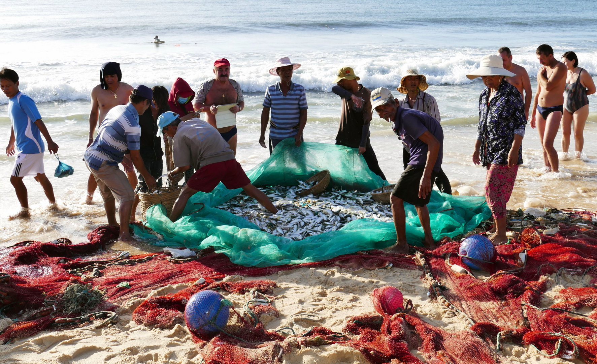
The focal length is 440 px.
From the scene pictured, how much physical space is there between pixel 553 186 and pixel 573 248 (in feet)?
10.6

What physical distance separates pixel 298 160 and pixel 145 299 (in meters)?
3.32

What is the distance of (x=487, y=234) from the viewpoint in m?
5.12

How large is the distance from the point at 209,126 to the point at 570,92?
645 centimetres

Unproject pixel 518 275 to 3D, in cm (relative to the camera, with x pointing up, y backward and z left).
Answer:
(-89, -418, -209)

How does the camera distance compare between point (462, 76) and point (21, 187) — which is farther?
point (462, 76)

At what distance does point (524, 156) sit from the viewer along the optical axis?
890 centimetres

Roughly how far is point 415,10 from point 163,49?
27.3 meters

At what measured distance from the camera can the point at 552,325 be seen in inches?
128

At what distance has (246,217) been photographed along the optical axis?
5730 millimetres

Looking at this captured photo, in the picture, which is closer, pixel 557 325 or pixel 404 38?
pixel 557 325

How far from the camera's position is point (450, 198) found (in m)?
5.72

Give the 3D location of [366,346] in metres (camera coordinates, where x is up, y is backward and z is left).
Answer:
(-1.15, -3.10, -0.48)

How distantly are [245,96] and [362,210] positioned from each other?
1075cm

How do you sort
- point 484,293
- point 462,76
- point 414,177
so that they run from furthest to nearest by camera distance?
point 462,76
point 414,177
point 484,293

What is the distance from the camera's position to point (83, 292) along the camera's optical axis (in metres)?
3.83

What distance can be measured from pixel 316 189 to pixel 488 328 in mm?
3271

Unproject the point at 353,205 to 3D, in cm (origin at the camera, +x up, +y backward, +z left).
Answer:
(-32, -596, -74)

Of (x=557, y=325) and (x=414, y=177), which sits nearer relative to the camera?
(x=557, y=325)

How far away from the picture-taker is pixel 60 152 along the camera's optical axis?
9602 millimetres

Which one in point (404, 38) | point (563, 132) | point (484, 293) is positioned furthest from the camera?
point (404, 38)

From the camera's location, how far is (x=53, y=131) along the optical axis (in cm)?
1116

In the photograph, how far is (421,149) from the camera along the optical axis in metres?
4.46
